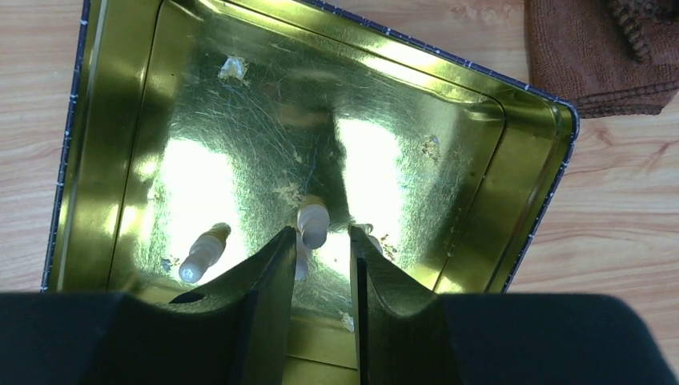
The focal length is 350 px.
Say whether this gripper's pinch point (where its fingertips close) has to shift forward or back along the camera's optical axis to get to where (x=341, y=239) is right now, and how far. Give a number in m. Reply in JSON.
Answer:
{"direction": "forward", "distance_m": 0.034}

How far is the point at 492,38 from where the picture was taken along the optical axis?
0.165 metres

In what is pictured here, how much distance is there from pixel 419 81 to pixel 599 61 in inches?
3.43

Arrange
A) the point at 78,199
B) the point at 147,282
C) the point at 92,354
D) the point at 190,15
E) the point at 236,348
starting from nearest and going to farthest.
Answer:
the point at 92,354
the point at 236,348
the point at 78,199
the point at 190,15
the point at 147,282

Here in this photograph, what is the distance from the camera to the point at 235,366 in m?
0.061

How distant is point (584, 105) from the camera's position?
0.561 feet

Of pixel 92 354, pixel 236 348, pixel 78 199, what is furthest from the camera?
pixel 78 199

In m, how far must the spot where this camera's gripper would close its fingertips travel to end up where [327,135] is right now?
0.049

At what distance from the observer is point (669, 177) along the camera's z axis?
194mm

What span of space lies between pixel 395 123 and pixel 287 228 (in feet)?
0.244

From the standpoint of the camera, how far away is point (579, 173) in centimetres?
18.9

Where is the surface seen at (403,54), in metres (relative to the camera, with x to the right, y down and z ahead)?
(0.029, -0.058, 0.146)

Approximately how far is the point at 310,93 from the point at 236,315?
12.1 cm

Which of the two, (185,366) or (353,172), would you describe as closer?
(185,366)

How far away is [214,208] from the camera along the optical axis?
0.173 m

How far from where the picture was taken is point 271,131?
0.539 ft

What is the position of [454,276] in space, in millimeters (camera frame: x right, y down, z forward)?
(62, 45, 180)

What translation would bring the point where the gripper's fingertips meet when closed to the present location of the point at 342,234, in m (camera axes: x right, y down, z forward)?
(0.009, 0.004, 0.033)

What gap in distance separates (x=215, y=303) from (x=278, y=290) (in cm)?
3.2

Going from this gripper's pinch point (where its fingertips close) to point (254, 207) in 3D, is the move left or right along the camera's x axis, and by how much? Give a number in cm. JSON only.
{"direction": "left", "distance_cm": 3.6}

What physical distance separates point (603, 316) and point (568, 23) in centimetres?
17.7

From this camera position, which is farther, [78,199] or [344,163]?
[344,163]

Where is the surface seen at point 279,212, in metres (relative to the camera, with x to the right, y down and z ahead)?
(-0.029, 0.011, 0.176)

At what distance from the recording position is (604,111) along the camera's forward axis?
6.81 inches

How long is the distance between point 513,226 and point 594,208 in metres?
0.089

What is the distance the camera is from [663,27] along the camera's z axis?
146 millimetres

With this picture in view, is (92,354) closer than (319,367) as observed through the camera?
Yes
